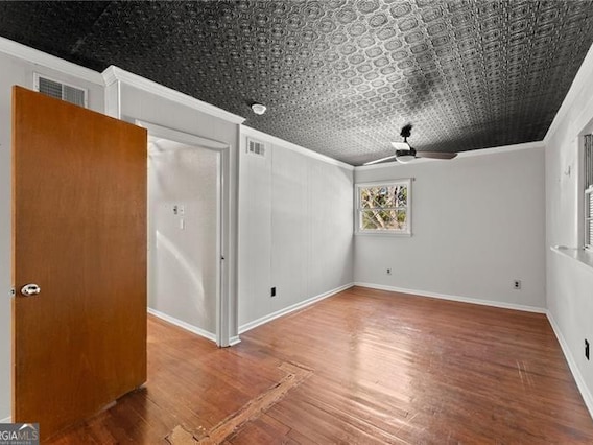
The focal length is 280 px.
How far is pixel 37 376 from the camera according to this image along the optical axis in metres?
1.70

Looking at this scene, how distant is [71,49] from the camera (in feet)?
6.22

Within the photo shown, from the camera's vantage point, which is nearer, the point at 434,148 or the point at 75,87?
the point at 75,87

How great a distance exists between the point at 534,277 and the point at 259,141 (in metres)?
4.32

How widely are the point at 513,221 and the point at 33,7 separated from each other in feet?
17.7

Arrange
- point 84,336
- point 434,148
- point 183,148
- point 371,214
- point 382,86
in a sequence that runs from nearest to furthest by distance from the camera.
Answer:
1. point 84,336
2. point 382,86
3. point 183,148
4. point 434,148
5. point 371,214

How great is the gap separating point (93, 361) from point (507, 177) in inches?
209

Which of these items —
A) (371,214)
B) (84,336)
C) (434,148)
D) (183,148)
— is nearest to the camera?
(84,336)

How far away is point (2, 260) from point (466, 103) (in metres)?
3.84

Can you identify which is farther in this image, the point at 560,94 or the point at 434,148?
the point at 434,148

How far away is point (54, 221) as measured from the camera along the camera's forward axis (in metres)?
1.80

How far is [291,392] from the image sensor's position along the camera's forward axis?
2.17m

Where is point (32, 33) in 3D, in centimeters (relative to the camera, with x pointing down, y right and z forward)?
(-113, -157, 175)

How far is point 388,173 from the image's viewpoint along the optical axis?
209 inches

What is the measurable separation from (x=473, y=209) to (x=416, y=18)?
3706 millimetres

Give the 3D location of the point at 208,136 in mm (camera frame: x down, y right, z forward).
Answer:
(-861, -873, 2841)

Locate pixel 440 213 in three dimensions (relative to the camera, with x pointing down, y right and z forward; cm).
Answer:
(-15, 248, 472)

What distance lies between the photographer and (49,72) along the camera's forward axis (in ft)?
6.52

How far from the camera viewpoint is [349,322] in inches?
144

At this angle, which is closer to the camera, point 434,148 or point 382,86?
point 382,86

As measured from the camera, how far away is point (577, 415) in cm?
180

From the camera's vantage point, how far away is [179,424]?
6.11 ft

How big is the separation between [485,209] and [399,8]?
3.83 meters
